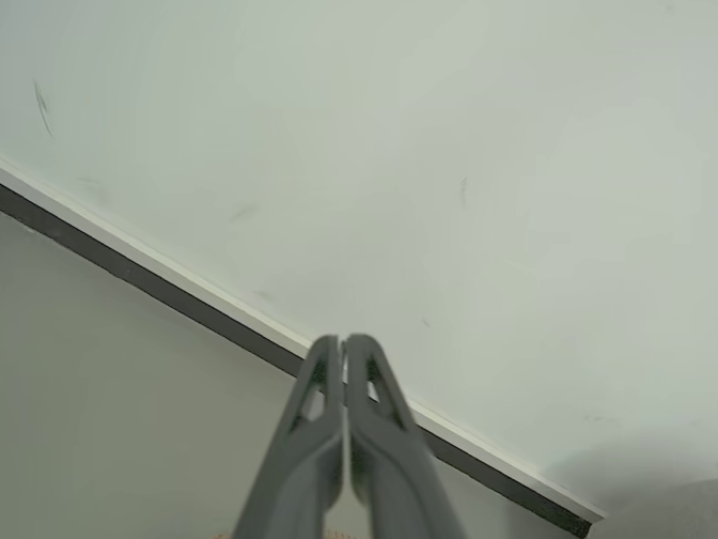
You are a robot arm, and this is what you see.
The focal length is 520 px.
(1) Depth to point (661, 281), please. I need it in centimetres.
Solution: About 62.2 centimetres
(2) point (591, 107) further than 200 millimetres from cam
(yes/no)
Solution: Yes
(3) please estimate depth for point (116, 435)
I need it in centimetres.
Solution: About 54.9 centimetres
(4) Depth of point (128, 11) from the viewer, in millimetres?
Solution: About 545 millimetres
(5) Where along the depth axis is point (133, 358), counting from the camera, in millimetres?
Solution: About 633 millimetres
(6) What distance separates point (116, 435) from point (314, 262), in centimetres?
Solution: About 31.0 centimetres
